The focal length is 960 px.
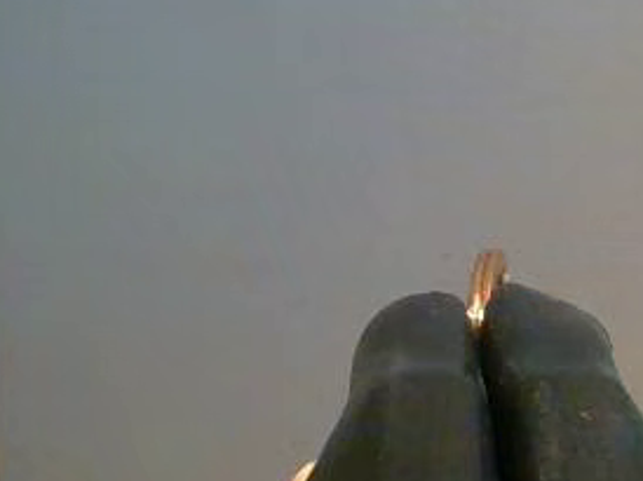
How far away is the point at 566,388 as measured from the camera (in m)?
0.072

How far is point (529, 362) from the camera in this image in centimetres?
7.6

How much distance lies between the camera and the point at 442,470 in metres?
0.063

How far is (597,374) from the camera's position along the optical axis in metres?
0.075
